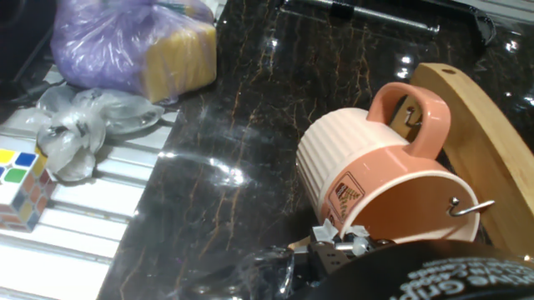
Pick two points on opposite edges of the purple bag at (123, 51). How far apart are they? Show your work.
True span ≈ 17.6 cm
Edges: (52, 51), (215, 51)
Span in pixels = 215 − 52 = 163 px
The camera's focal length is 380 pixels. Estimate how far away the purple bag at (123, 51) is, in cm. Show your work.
Depth = focal length × true span / span in pixels = 380 × 17.6 / 163 = 41.0 cm
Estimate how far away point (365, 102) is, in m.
0.533
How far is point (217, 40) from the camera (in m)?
0.565
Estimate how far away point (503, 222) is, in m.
0.201
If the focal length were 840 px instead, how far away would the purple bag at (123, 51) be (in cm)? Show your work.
Depth = focal length × true span / span in pixels = 840 × 17.6 / 163 = 90.7 cm
